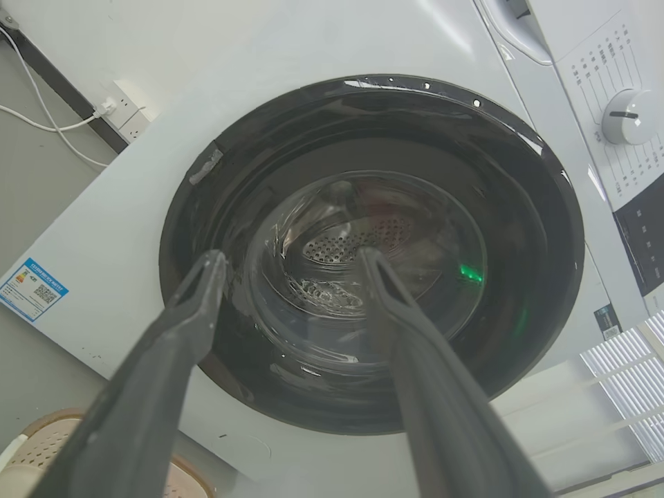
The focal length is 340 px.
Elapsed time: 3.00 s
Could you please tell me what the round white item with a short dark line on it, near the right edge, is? It is a control knob on the machine's panel.
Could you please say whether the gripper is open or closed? It is open.
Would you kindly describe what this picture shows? A two-fingered gripper is held in front of a white front-loading washing machine with a round, dark-rimmed glass door, with a white cable plugged in at the upper left and part of a perforated basket at the lower left.
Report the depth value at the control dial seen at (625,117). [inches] approximately 14.7 in
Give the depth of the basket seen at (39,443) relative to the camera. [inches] approximately 14.1 in
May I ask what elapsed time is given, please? 3.00 s
